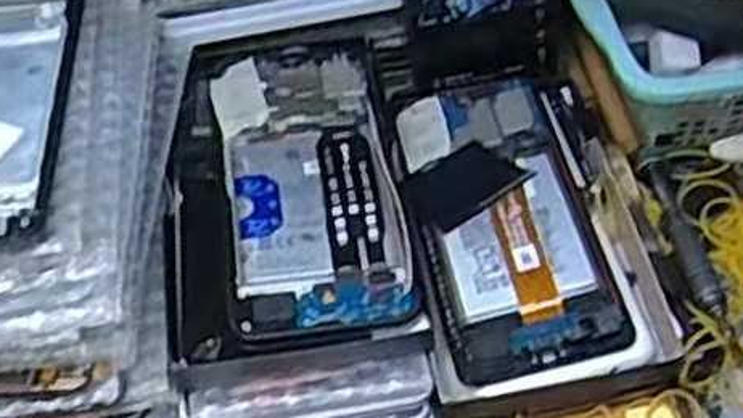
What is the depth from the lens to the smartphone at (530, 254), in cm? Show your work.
Edges: (467, 85), (547, 374)
True size across the view ≈ 13.4 cm
Apparent size = √((547 - 467)² + (374 - 85)²) = 300 px
Focal length ≈ 1050 px
Depth = focal length · true size / apparent size = 1050 · 13.4 / 300 = 46.9 cm
